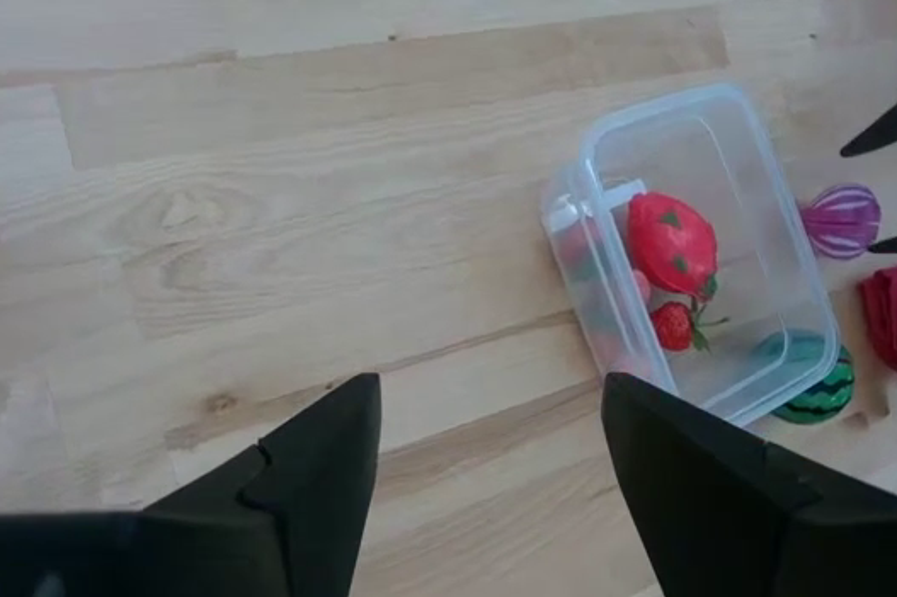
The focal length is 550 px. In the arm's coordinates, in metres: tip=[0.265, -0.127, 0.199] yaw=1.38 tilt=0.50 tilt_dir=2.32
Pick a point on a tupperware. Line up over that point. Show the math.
Tupperware: at (766, 288)
Where the gripper would land: (350, 359)
Offset right in the picture ≈ 0.241 m
Offset up in the picture ≈ 0.040 m
Picture right, in the arm's axes = (cos(yaw), sin(yaw)) = (cos(1.38), sin(1.38)) = (0.190, 0.982)
Picture up, in the arm's axes = (-sin(yaw), cos(yaw)) = (-0.982, 0.190)
Move = offset right × picture right + offset up × picture up = 0.241 × (0.190, 0.982) + 0.040 × (-0.982, 0.190) = (0.007, 0.244) m
New position = tip + move = (0.265, -0.127) + (0.007, 0.244) = (0.272, 0.117) m
Length of the move = √(0.007² + 0.244²) = 0.244 m
Lined up to begin with (within 0.02 m)? 0.244 ≥ 0.02, so no
